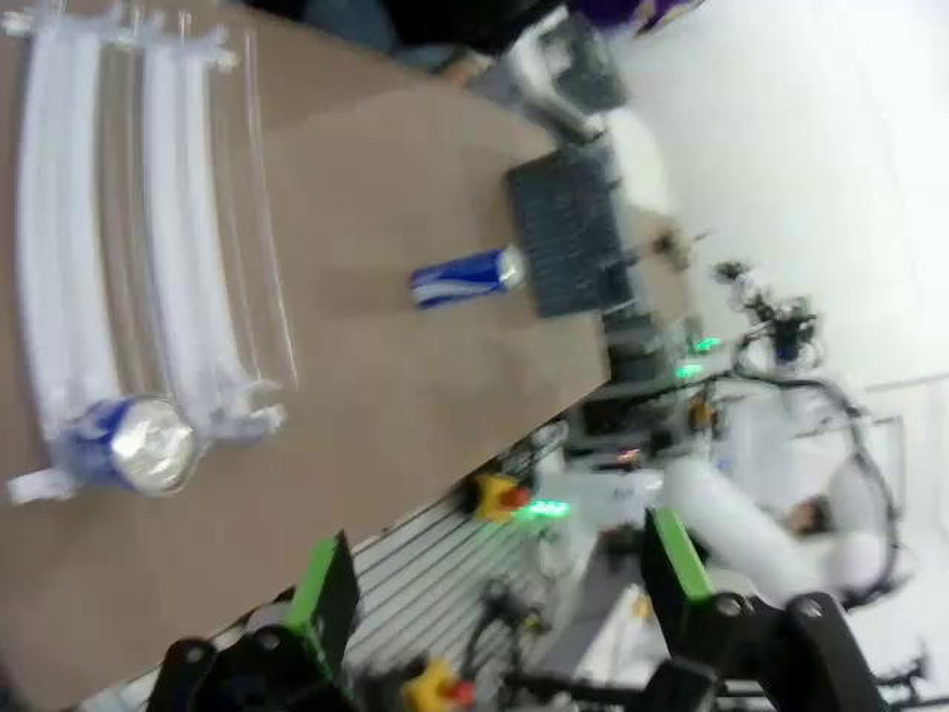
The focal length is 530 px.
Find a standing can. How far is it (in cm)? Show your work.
Pixel: (467, 275)
Endpoints: (410, 292), (524, 263)
Span in the image = sqrt((524 - 410)^2 + (292 - 263)^2) = 118 px
Physical span: about 14.6 cm
Distance from the camera = focal length * physical span / span in the image = 530 * 14.6 / 118 = 65.6 cm
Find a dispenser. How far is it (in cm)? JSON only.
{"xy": [73, 221], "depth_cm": 29.9}
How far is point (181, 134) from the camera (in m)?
0.38
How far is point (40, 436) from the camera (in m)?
0.27
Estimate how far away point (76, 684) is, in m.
0.26
